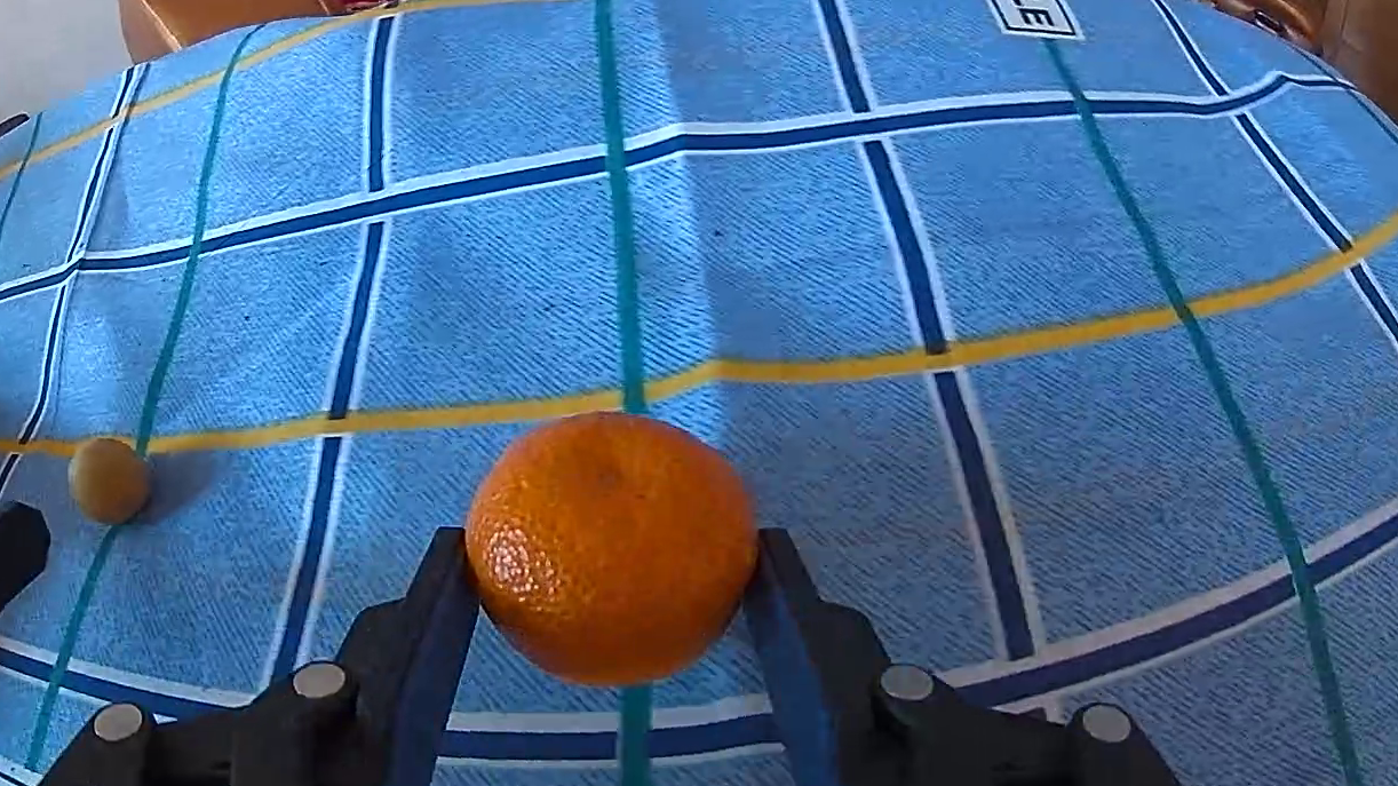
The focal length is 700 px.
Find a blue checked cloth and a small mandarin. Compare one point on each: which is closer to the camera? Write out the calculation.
Blue checked cloth: pixel (1021, 282), depth ≈ 15.8 cm
Small mandarin: pixel (608, 534), depth ≈ 9.7 cm
Depths: 9.7 < 15.8
Answer: small mandarin
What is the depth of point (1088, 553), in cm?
11.7
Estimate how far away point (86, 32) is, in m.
1.60
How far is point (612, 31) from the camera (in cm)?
21.1
